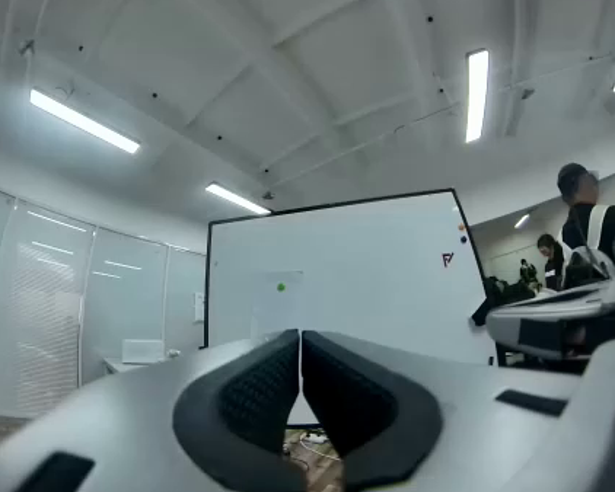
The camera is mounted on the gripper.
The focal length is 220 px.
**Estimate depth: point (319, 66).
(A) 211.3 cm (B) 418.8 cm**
(A)

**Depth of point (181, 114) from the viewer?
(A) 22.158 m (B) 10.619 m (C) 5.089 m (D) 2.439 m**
(D)

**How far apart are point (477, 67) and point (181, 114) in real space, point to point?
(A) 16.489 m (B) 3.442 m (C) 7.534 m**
(B)

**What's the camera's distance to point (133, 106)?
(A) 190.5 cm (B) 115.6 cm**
(A)

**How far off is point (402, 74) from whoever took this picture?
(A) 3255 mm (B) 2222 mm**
(B)

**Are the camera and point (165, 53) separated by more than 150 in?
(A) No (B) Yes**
(A)

